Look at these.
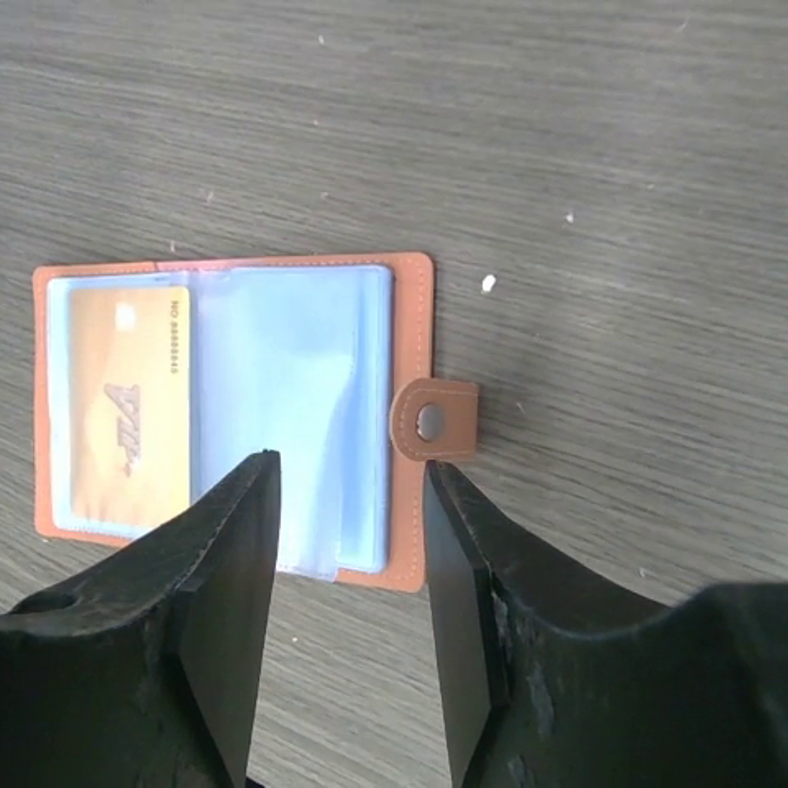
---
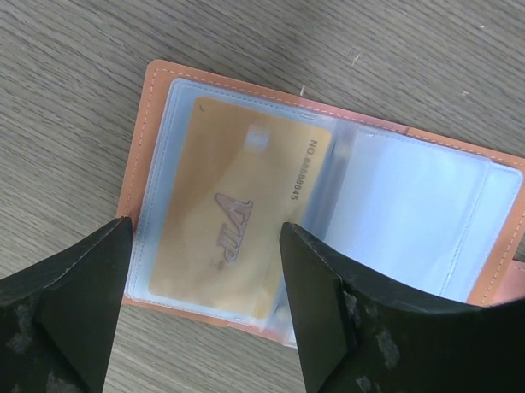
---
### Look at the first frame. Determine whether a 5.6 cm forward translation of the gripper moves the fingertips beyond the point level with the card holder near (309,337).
no

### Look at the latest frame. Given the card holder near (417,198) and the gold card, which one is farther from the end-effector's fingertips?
card holder

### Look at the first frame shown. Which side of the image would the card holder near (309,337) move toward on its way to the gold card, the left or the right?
left

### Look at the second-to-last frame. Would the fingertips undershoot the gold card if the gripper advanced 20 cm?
no

